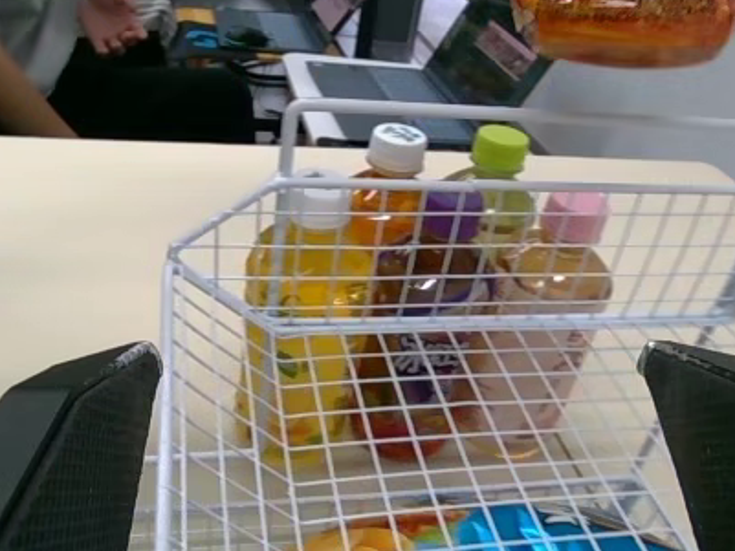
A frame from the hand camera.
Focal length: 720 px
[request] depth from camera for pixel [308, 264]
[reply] 0.306 m.
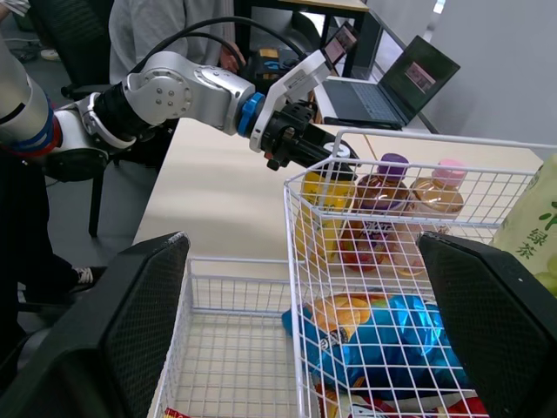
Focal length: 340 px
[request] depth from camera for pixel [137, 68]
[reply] 0.372 m.
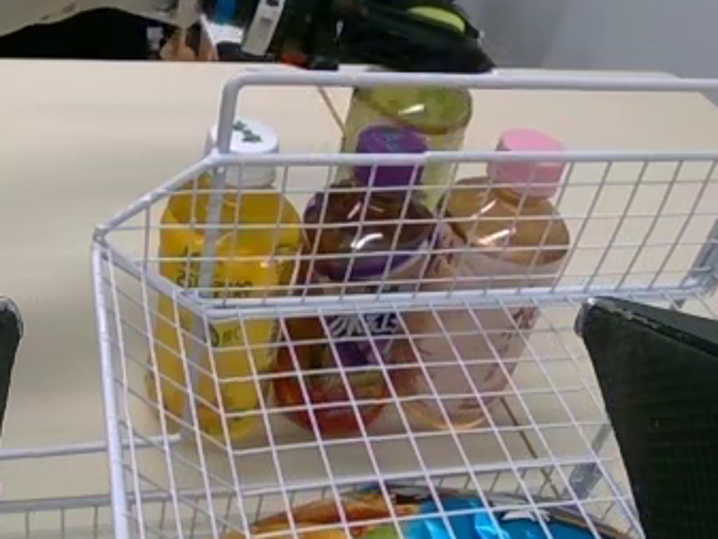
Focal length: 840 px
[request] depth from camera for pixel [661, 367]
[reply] 0.091 m.
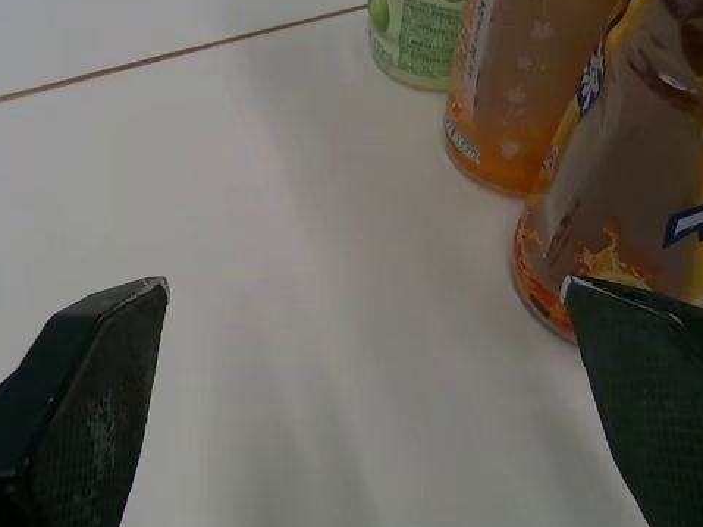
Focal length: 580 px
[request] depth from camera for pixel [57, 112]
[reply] 0.242 m.
